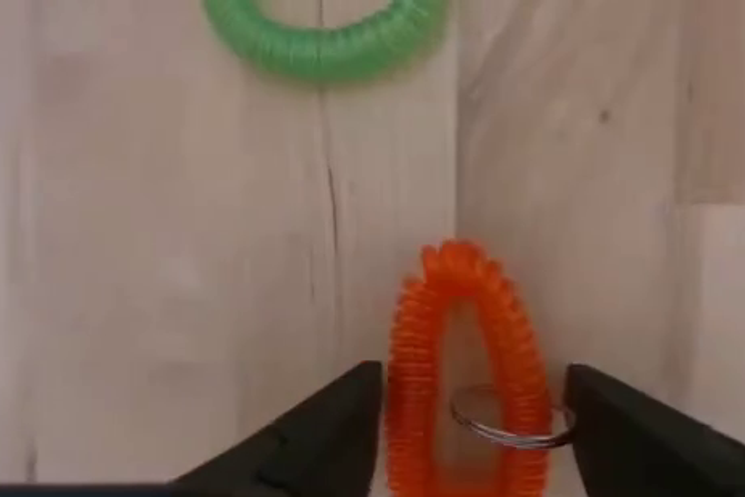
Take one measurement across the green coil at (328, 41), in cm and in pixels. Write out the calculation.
Real size ≈ 4.3 cm
Opposite edges: (226, 41), (435, 41)
Apparent size = 435 - 226 = 209 px
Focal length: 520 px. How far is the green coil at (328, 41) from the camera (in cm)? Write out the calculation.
Depth = focal length * real size / apparent size = 520 * 4.3 / 209 = 10.7 cm
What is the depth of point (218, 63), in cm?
11.1
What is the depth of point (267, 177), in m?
0.111
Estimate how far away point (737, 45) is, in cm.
10.7
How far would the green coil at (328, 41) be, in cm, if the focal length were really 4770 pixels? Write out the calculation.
Depth = focal length * real size / apparent size = 4770 * 4.3 / 209 = 98.1 cm
